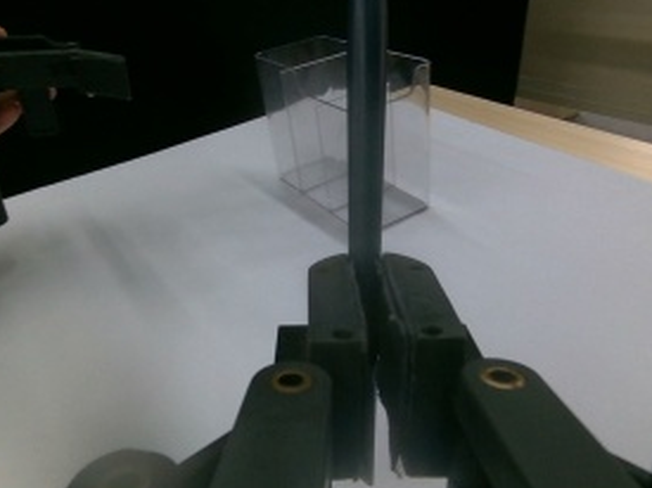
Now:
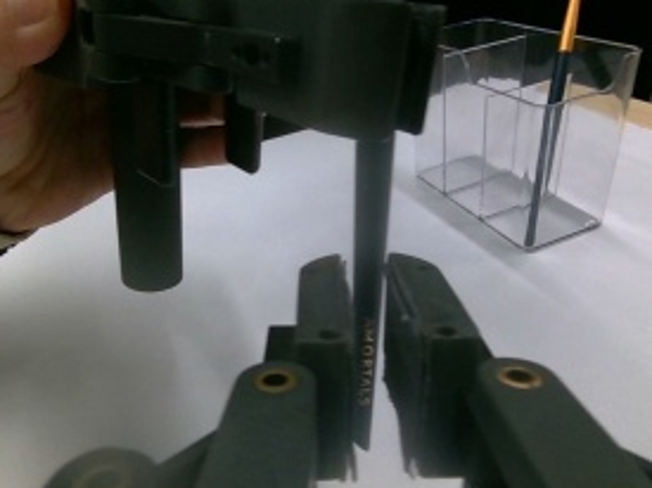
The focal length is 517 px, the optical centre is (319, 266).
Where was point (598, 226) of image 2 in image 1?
[426, 209]
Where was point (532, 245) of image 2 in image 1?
hidden
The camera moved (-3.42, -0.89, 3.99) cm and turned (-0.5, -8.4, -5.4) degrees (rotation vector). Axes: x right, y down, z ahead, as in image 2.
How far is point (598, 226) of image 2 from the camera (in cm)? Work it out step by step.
Match in image 1: (426, 209)
Lens distortion: small
Corrected for the turn = (426, 209) rotated by (0.5, 8.4, 5.4) degrees = (514, 216)
Disparity in x = 514 - 598 = -84 px
Pixels from centre = 514 - 319 = 195 px
Depth = (focal length · move right - pixels from centre · move ahead) / disparity = (517 · (-3.42) - 195 · 3.99) / (-84) = (-1768.14 - 778.05) / (-84) = -2546.19 / (-84) = 30.3 cm
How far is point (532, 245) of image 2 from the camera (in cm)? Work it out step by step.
Match in image 1: hidden, so can't triangulate
Depth ≈ 29.2 cm
